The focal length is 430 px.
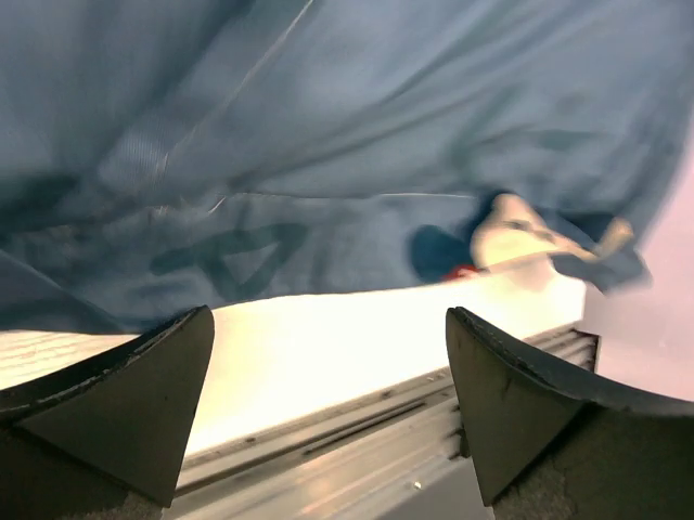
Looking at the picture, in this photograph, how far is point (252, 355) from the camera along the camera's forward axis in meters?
0.302

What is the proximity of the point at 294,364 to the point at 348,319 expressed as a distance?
2.37 inches

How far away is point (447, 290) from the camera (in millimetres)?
446

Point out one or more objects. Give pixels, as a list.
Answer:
- pillowcase (325,130)

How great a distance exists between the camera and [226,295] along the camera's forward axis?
263 mm

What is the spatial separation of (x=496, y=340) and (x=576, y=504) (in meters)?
0.043

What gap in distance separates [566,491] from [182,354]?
0.323 feet

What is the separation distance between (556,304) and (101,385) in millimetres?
674

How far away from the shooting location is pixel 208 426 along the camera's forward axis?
28.6 centimetres

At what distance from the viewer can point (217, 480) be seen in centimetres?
29.5

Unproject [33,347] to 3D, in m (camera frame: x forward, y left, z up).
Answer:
(0.217, 0.158, -0.043)

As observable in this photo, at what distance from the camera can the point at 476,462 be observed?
11.9cm

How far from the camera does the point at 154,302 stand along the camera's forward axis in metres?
0.234

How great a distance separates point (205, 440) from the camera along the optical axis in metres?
0.286

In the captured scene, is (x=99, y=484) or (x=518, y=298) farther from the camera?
(x=518, y=298)

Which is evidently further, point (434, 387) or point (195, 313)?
point (434, 387)

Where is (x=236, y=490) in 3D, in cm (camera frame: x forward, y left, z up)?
(30.7, 7.6, -16.4)

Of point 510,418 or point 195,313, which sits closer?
point 510,418
